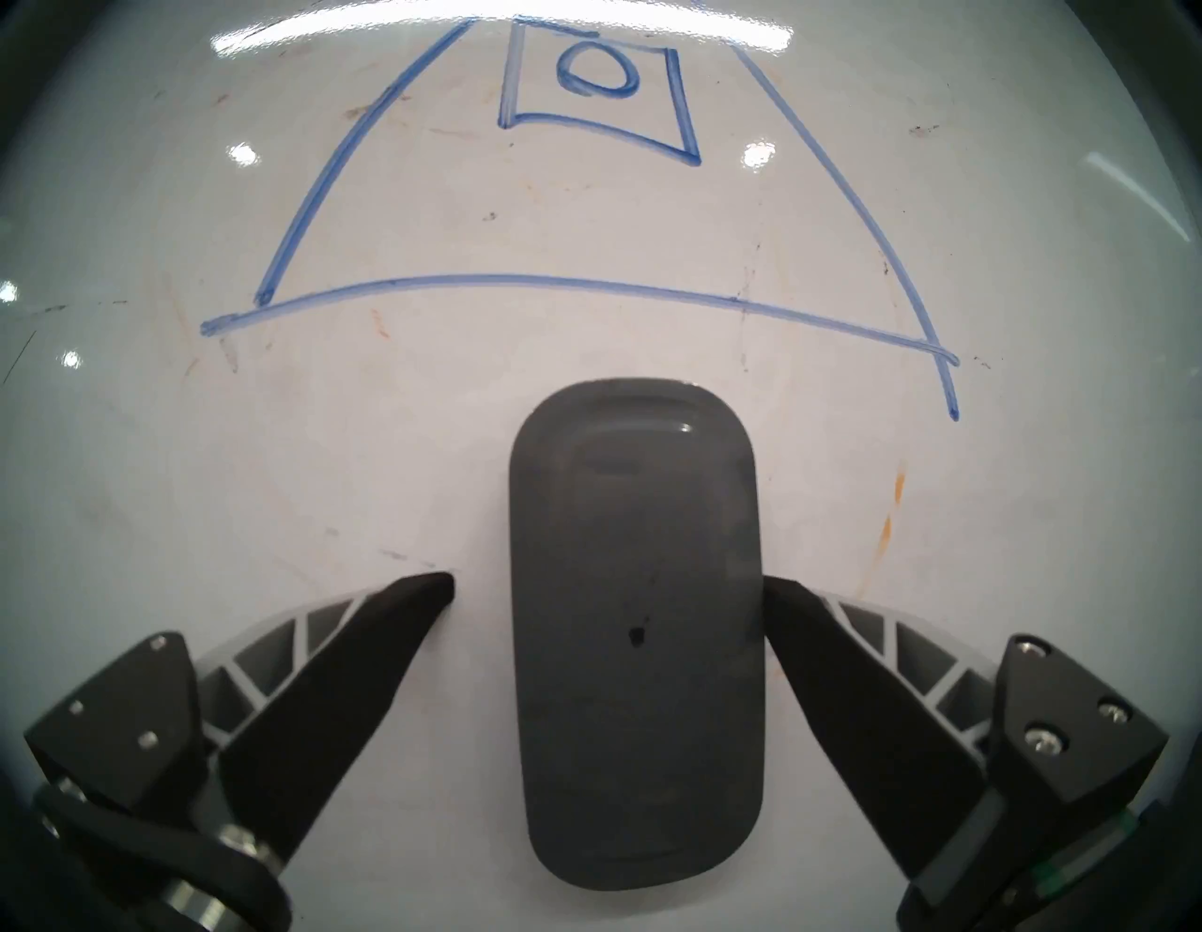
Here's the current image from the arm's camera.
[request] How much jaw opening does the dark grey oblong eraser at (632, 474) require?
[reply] 5.7cm
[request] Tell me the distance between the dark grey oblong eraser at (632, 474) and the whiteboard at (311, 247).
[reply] 11.0cm
